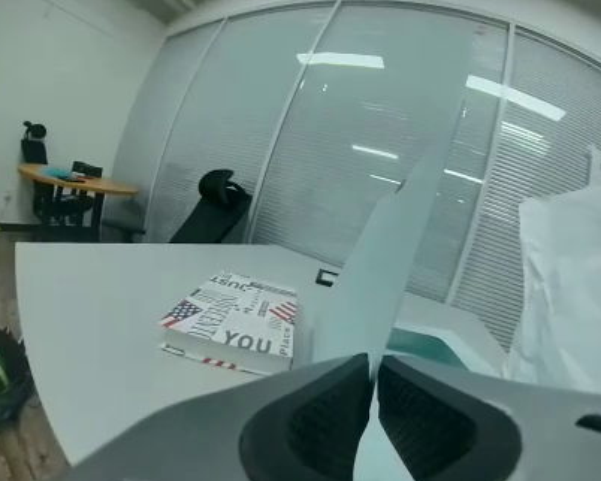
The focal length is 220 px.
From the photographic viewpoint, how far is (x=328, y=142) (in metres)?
1.087

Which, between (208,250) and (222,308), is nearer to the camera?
(222,308)

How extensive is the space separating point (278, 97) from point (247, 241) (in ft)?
2.751

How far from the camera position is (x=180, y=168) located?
5.218 feet

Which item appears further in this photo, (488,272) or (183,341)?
(488,272)

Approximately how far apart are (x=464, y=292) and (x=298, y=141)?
110.6 cm

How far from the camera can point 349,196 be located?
3.380 feet

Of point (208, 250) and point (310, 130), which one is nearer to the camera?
point (208, 250)

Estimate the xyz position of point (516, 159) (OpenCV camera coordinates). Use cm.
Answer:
(92.6, -38.9, 67.4)

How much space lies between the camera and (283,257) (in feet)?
3.106

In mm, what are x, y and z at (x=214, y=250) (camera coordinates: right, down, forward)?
(-293, 32, 788)

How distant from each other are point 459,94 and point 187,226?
1548mm

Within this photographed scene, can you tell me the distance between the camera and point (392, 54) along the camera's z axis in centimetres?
94.4

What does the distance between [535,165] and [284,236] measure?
127.9 cm

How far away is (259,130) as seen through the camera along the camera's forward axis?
1279 millimetres

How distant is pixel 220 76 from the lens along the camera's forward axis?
148.3 centimetres

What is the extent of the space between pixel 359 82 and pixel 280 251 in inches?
37.36

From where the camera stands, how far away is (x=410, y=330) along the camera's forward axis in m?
0.349

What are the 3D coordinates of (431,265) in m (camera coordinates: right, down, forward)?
(0.554, 0.107, 0.851)

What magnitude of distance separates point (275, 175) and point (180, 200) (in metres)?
0.790

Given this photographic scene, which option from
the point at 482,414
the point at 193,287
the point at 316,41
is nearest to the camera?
the point at 482,414

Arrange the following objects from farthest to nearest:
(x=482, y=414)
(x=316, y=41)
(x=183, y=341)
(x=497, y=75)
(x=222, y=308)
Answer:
(x=316, y=41) → (x=497, y=75) → (x=222, y=308) → (x=183, y=341) → (x=482, y=414)

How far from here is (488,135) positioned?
733 millimetres
